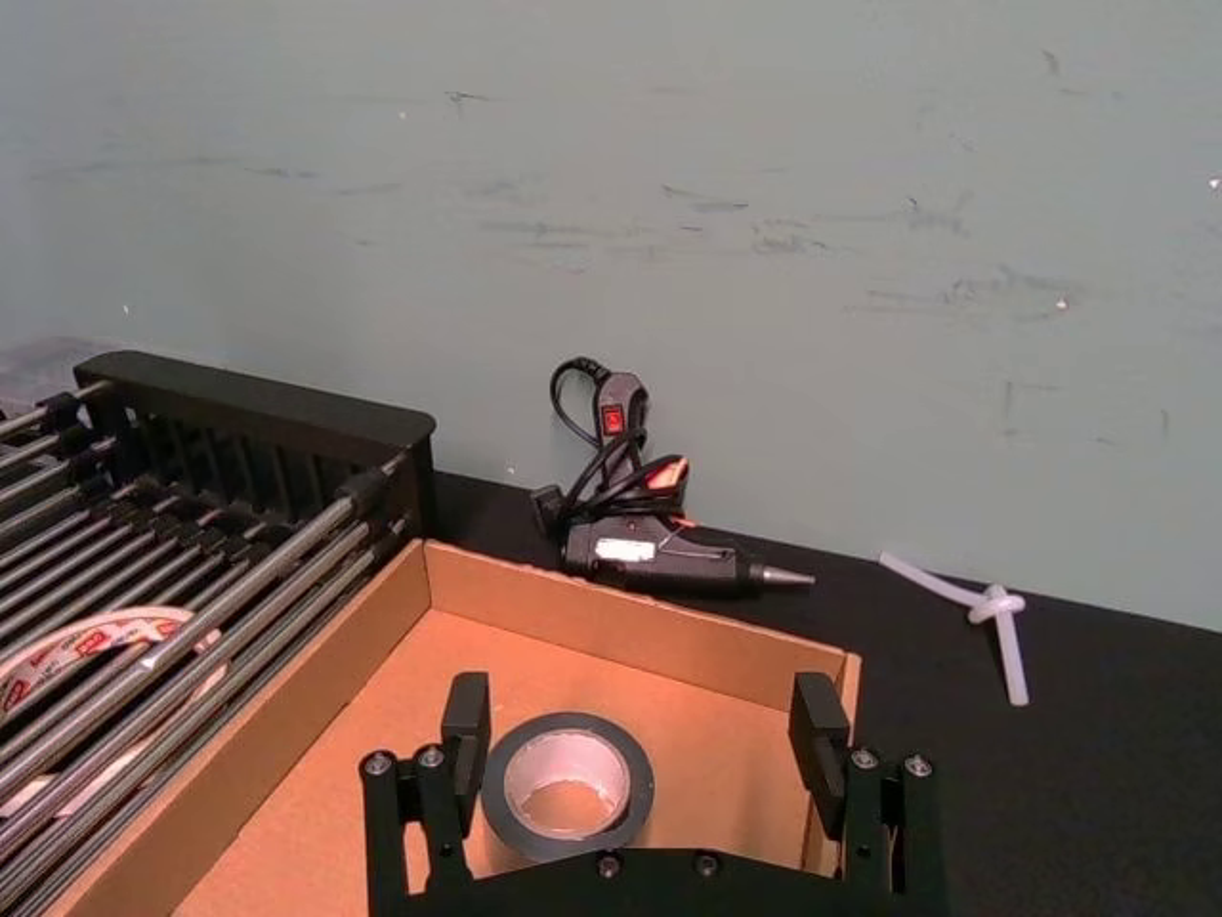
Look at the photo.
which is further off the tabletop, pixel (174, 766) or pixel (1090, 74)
Pixel (1090, 74) is higher.

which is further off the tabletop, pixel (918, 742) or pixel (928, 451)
Pixel (928, 451) is higher.

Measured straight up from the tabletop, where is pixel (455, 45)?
It's 240 mm up.

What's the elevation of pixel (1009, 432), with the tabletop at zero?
Its height is 91 mm.

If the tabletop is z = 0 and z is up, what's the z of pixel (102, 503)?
It's 18 mm up.

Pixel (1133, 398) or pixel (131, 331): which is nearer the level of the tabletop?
Pixel (131, 331) is lower.

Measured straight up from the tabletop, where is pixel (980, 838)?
It's 0 mm up.

